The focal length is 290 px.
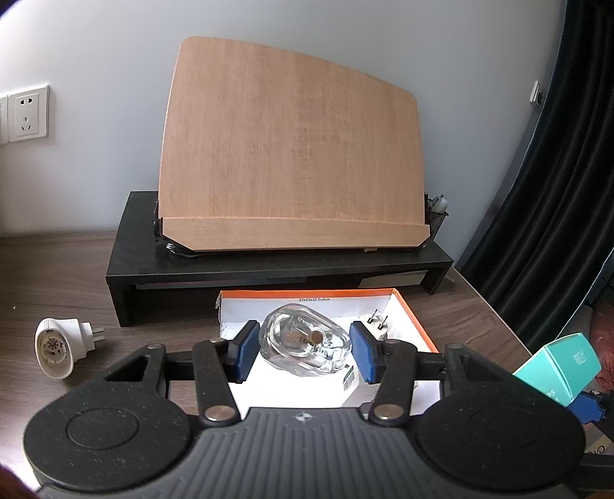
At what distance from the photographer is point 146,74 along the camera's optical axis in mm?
295

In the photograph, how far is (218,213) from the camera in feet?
0.993

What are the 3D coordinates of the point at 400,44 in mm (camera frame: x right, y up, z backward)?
(174, 395, -383)

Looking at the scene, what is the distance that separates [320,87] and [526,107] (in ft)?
2.375

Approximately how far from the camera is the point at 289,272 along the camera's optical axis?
31.4 centimetres

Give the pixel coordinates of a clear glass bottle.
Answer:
(305,349)

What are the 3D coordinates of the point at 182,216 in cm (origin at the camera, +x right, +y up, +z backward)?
(-13.2, 5.0, -28.6)

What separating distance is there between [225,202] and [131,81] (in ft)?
0.819

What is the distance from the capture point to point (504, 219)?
0.711 meters

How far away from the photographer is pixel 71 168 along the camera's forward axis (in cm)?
32.1

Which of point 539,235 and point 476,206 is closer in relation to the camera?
point 539,235

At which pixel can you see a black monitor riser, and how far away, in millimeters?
(269,265), 308 millimeters

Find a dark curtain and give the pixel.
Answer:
(557,173)

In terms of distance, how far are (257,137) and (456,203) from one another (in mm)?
618

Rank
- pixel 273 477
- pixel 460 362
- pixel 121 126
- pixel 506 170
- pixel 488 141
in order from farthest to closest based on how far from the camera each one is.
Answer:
pixel 506 170 > pixel 488 141 > pixel 121 126 > pixel 460 362 > pixel 273 477

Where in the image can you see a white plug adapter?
[61,347]

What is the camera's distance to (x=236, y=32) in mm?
303

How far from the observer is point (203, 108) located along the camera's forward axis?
0.927ft

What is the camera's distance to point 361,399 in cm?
22.6

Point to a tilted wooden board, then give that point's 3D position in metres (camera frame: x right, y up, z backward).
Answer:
(292, 154), at (-0.016, 0.134, -0.336)

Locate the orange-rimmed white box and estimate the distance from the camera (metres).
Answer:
(416, 326), 0.331 metres

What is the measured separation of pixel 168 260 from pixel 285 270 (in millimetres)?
127

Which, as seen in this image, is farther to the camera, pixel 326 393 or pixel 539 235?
pixel 539 235
